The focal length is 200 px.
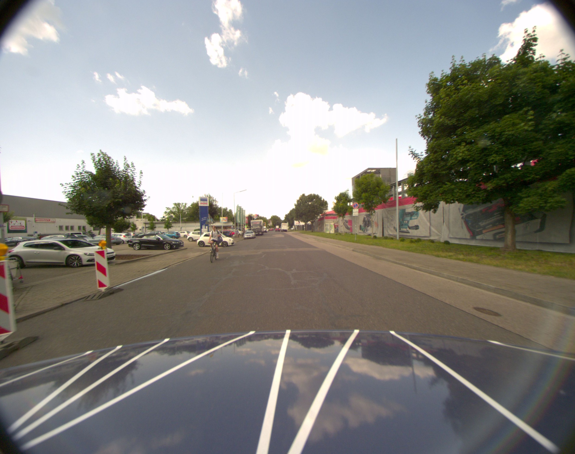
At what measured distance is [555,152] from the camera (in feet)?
21.9

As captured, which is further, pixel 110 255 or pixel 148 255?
pixel 148 255

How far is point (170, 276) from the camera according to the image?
26.6 ft

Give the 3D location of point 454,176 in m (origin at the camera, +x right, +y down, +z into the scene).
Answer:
(7.61, -2.43, 9.28)

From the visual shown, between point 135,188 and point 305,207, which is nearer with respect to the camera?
point 135,188

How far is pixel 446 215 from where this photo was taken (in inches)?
582

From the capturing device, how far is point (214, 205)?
3077 centimetres

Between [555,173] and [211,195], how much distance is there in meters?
32.9

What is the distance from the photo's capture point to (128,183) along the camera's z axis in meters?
14.0

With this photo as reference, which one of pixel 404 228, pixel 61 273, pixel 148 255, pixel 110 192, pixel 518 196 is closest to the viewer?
pixel 518 196

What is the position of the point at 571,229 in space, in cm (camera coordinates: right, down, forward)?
(1194, 0, 852)

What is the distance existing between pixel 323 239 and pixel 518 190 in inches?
902

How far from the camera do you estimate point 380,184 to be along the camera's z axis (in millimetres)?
20053

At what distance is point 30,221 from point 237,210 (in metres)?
57.2

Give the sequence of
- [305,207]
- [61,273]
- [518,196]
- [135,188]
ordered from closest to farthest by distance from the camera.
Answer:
[518,196], [61,273], [135,188], [305,207]

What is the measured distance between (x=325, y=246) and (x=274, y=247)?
18.2 ft

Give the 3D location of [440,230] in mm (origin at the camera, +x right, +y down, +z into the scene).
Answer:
(11691, 123, 15497)

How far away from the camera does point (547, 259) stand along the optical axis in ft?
26.7

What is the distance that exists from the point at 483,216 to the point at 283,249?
12.9 meters

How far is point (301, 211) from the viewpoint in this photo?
50859mm

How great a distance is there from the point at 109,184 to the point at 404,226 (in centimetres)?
2391

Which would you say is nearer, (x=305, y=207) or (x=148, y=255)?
(x=148, y=255)

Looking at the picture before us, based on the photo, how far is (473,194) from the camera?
8.46 meters
